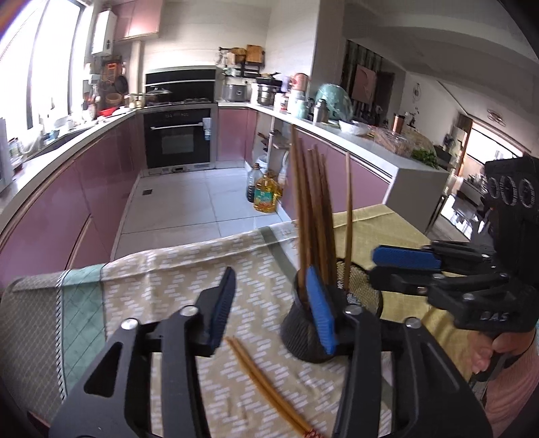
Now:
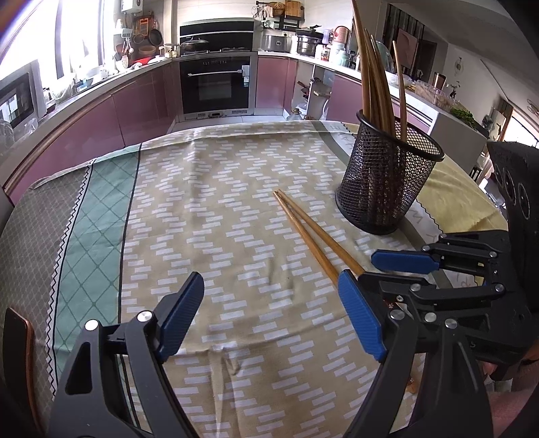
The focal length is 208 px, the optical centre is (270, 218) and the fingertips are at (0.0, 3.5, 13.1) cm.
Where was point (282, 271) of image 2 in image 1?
[237, 407]
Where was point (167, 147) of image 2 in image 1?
[125, 279]
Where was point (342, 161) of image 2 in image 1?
[290, 282]
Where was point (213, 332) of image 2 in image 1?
out of view
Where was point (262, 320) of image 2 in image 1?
out of view
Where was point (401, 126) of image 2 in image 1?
[345, 265]
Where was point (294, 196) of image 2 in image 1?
[243, 338]
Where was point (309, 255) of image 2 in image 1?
[258, 393]
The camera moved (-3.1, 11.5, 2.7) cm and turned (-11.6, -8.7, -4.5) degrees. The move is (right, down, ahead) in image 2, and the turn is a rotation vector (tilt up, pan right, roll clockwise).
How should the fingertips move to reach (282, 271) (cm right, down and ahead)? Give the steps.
Same point in image 1: (237, 407)
Lens distortion: too large to triangulate
Depth ≈ 15.4 cm
Right of the camera = (x − centre x) × depth ÷ focal length = (282 − 270) × 15.4 ÷ 208 = 0.9 cm
Down from the camera = (y − centre y) × depth ÷ focal length = (271 − 218) × 15.4 ÷ 208 = 3.9 cm
From the fingertips = (right, down, depth) − fingertips = (0.9, 3.9, 15.4) − (0.0, 3.5, 13.1) = (0.9, 0.4, 2.3) cm
Would the fingertips close on that exact spot? no
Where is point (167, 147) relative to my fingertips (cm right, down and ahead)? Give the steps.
Same point in image 1: (125, 279)
Lens distortion: too large to triangulate
Depth ≈ 24.4 cm
Right of the camera ≈ -13.9 cm
Down from the camera ≈ -9.5 cm
From the fingertips = (right, down, depth) − fingertips = (-13.9, -9.5, 24.4) − (0.0, 3.5, 13.1) = (-13.9, -13.0, 11.3) cm
Would the fingertips close on that exact spot? no
